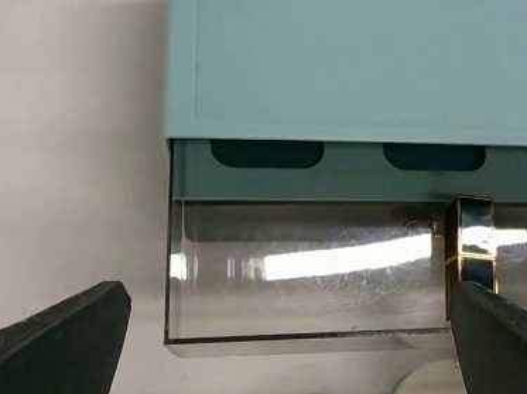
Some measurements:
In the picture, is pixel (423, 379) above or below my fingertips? below
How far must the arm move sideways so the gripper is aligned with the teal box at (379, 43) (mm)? 39 millimetres to the right
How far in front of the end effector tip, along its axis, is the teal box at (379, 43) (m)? 0.180 metres
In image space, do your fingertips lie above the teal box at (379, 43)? no
